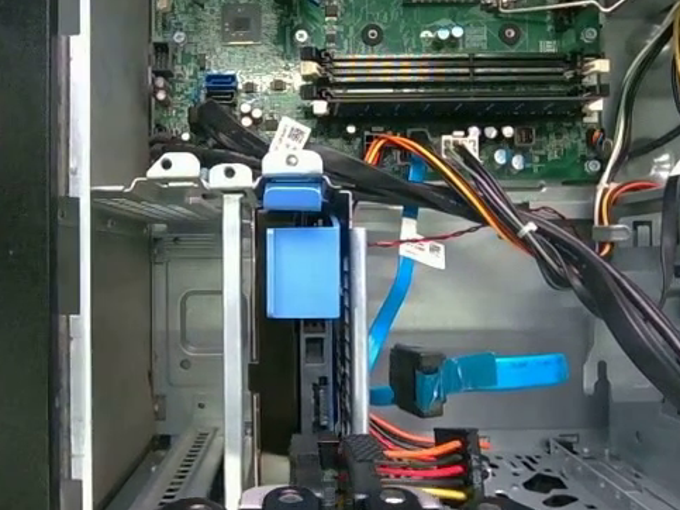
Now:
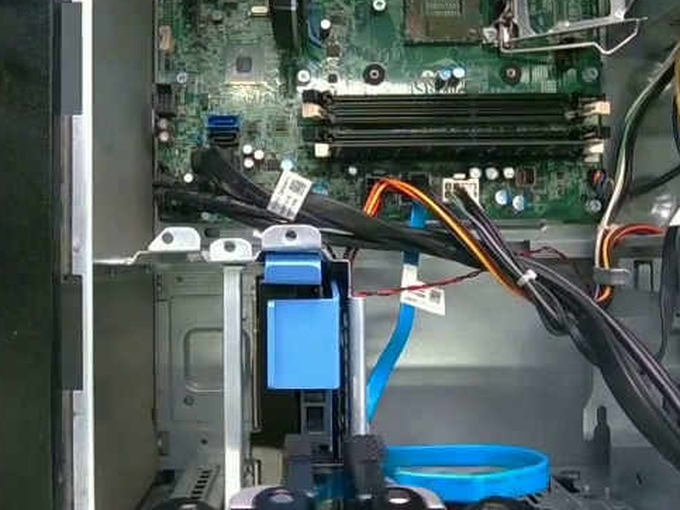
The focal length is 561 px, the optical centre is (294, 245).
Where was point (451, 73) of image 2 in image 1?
[449, 33]
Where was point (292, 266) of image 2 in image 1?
[292, 191]
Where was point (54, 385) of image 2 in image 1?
[51, 309]
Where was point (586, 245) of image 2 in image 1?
[585, 206]
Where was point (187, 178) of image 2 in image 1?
[185, 137]
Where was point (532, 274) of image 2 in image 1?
[533, 226]
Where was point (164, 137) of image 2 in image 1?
[161, 95]
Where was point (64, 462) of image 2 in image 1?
[60, 388]
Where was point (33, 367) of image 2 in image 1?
[29, 288]
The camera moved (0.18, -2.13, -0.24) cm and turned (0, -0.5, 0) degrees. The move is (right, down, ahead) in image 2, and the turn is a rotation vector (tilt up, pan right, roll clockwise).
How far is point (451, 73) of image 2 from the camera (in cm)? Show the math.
In image 1: (449, 33)
Lens distortion: small
With the camera's turn undone = (449, 33) rotated by (0, 0.5, 0) degrees = (454, 32)
Parallax in y = 32 - 73 = -41 px
Pixels from centre = 32 - 245 = -213 px
Depth = (focal length * move down - pixels from centre * move ahead) / parallax = (561 * (-2.13) - (-213) * (-0.24)) / (-41) = (-1194.93 - 51.12) / (-41) = -1246.05 / (-41) = 30.4 cm
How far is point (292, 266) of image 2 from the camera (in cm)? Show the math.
In image 1: (292, 191)
Lens distortion: small
With the camera's turn undone = (292, 191) rotated by (0, 0.5, 0) degrees = (297, 191)
Parallax in y = 191 - 266 = -75 px
Pixels from centre = 191 - 245 = -54 px
Depth = (focal length * move down - pixels from centre * move ahead) / parallax = (561 * (-2.13) - (-54) * (-0.24)) / (-75) = (-1194.93 - 12.96) / (-75) = -1207.89 / (-75) = 16.1 cm
